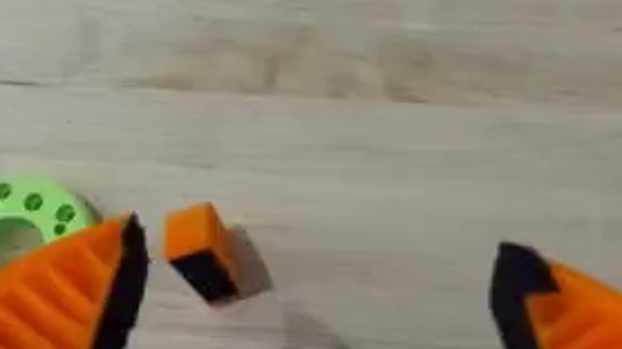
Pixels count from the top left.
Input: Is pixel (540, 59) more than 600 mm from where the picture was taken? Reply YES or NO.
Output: NO
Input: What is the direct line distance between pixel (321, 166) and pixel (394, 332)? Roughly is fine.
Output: 97 mm
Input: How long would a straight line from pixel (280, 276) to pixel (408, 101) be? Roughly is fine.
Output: 119 mm
